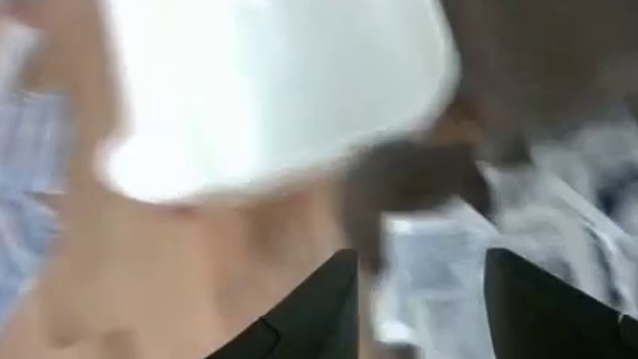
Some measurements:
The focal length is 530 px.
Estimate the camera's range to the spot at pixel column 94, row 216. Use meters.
The spot at pixel column 94, row 216 sits about 0.299 meters away.
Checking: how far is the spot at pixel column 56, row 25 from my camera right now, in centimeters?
Estimated at 32.5 centimeters.
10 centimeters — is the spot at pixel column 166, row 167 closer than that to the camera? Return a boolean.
False
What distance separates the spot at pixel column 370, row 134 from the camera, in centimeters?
Close to 27.6 centimeters.
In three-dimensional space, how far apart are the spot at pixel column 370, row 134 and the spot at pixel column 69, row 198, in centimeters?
Just about 16.5 centimeters.
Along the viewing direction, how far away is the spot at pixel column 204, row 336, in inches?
Around 10.9 inches.
